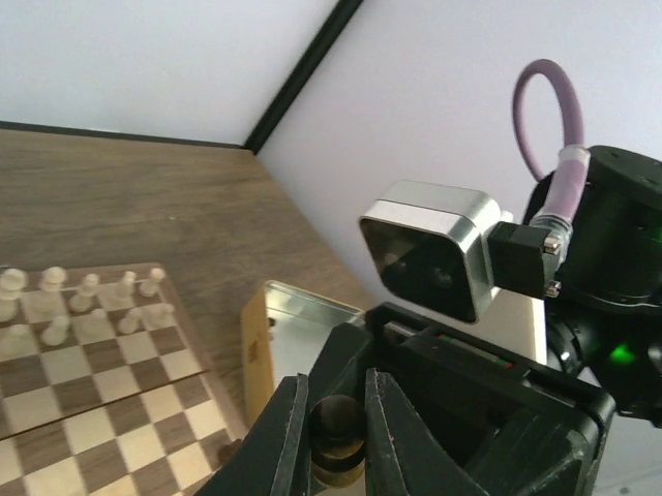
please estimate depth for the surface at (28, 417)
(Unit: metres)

0.292

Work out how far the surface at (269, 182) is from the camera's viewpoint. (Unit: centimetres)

82.9

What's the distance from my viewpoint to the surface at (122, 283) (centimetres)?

38.4

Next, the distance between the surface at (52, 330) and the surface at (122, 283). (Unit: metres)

0.071

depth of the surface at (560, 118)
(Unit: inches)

24.7

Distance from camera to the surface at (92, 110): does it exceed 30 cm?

Yes.

